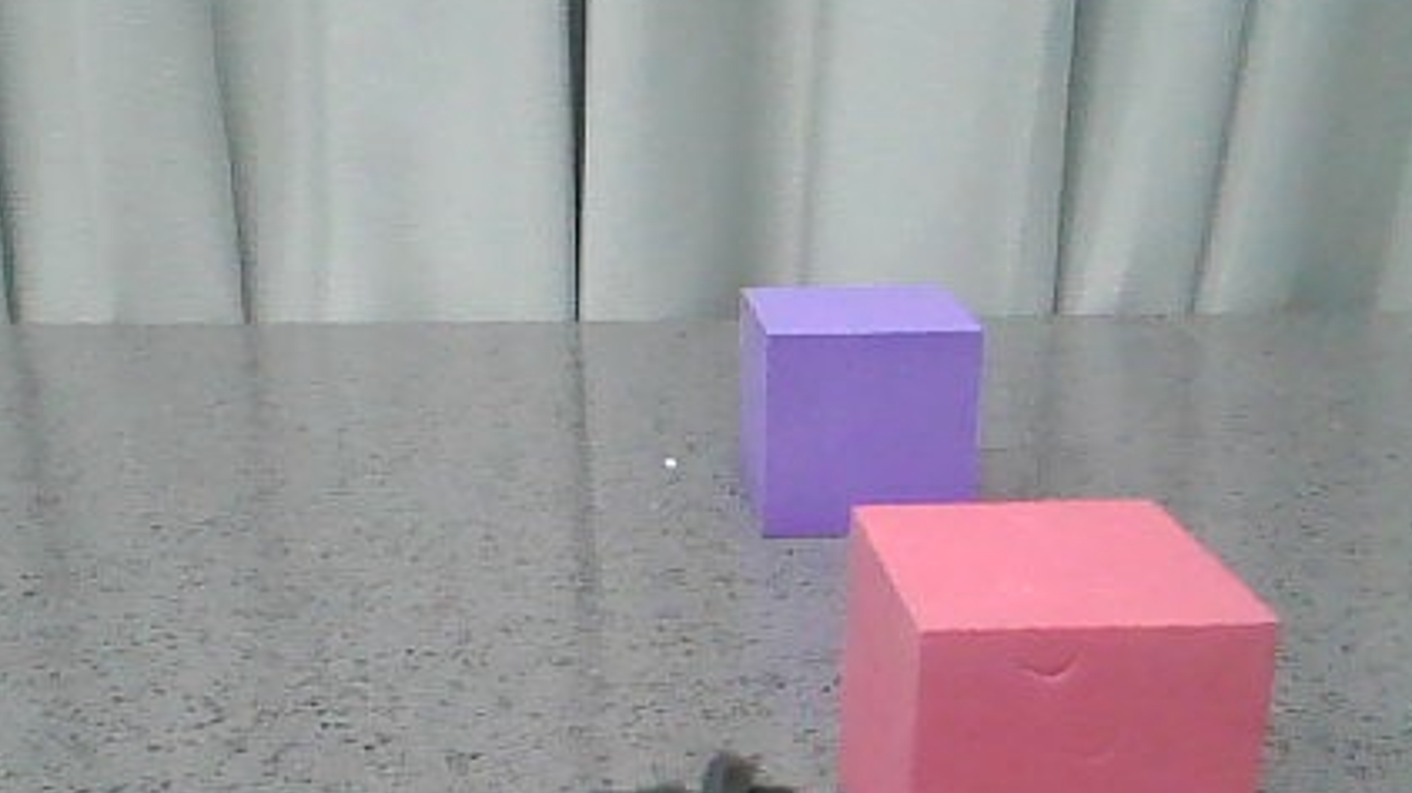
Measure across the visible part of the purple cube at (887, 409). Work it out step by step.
Physical size: about 6.6 cm
Edges: (744, 409), (978, 409)
Apparent size = 978 - 744 = 234 px
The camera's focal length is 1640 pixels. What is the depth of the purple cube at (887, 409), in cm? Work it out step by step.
Depth = focal length * physical size / apparent size = 1640 * 6.6 / 234 = 46.3 cm
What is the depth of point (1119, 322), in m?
0.720
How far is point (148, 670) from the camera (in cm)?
38.6
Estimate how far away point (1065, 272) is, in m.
0.736
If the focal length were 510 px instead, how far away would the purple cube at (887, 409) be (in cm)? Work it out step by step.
Depth = focal length * physical size / apparent size = 510 * 6.6 / 234 = 14.4 cm
